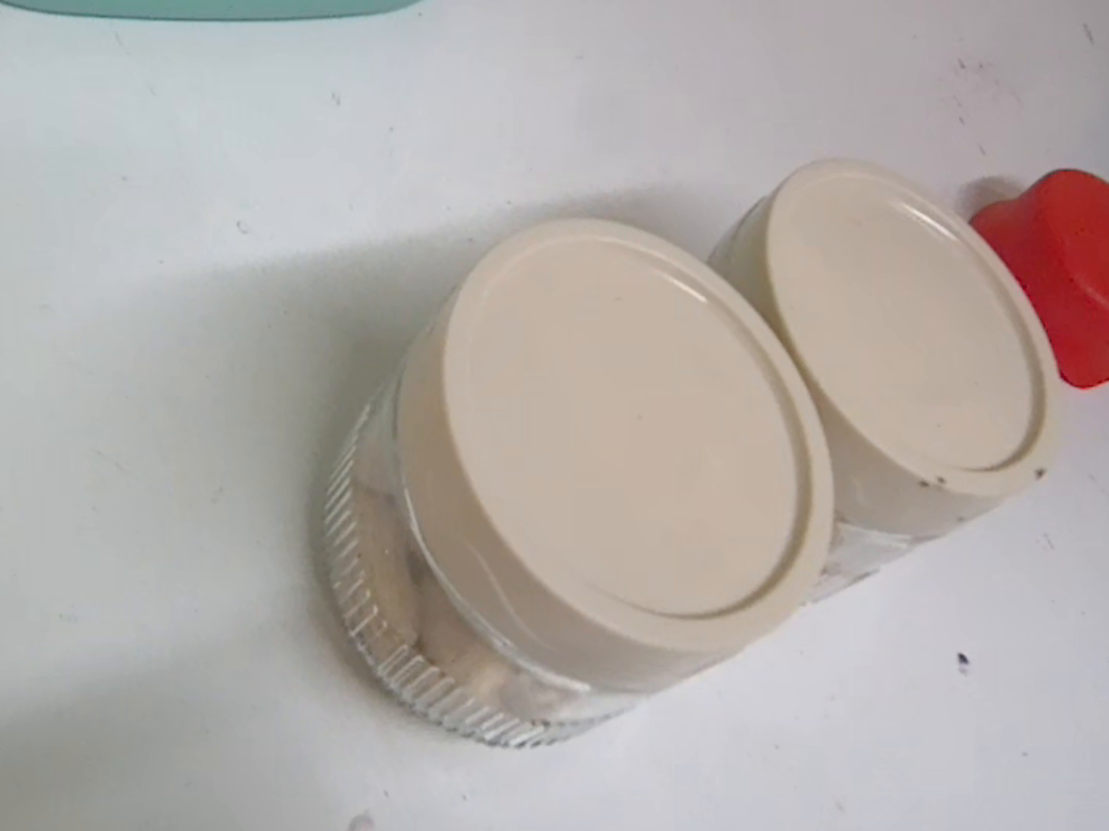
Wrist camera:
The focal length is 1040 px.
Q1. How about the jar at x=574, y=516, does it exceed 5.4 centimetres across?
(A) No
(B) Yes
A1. (B)

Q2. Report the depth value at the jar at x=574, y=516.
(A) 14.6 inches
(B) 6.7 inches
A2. (B)

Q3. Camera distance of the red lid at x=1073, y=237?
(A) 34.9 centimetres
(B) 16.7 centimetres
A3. (A)

